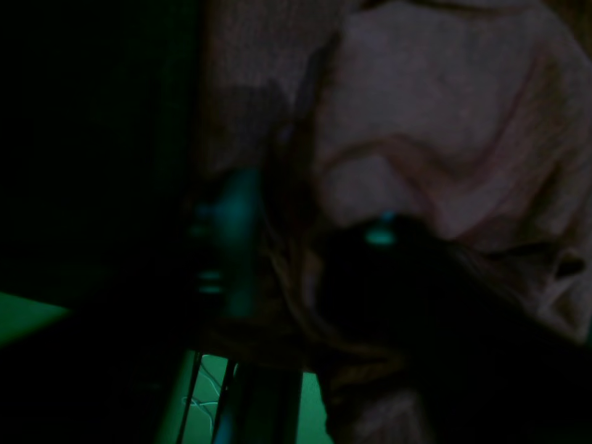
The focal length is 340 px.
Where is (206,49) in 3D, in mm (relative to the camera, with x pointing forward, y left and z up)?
(116, 30, 59)

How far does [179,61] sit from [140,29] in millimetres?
19

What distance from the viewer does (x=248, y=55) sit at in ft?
0.37

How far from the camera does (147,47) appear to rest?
13.7cm

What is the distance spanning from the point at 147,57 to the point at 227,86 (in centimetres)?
4.7

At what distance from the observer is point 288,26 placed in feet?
0.36

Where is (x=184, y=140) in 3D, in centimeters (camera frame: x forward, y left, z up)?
(15.1, 5.0, 3.6)

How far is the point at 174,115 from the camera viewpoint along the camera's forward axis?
0.482 feet

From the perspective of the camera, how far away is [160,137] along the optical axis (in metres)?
0.15

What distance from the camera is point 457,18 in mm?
105

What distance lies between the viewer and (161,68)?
139 mm

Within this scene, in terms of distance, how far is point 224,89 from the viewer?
11.7 centimetres

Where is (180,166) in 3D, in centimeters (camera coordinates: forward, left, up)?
(15.7, 5.3, 2.5)

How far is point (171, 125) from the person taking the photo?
0.489 feet
